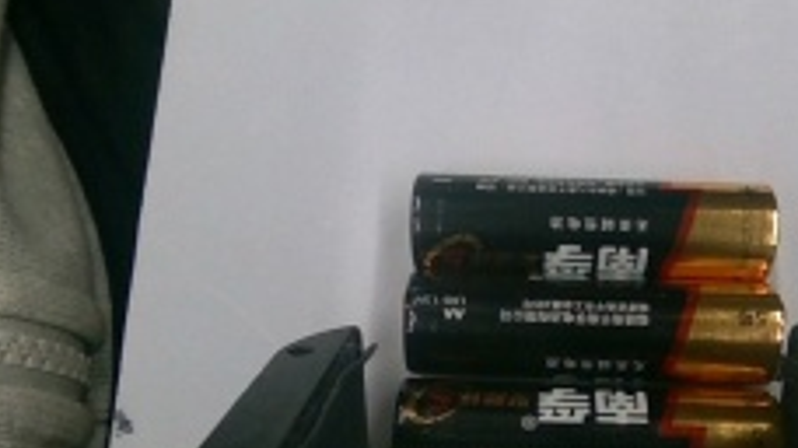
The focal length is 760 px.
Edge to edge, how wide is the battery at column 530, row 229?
Around 1.4 centimeters, I'd say.
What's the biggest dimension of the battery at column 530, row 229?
My estimate is 4.8 centimeters.
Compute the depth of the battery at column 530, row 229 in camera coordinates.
That's 10.1 centimeters.
